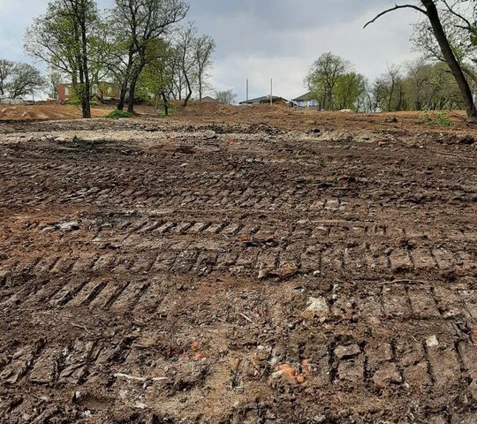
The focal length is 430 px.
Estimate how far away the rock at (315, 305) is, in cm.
282.4
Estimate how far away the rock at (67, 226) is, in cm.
427.0
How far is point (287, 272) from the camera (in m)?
3.301
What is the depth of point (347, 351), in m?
2.428
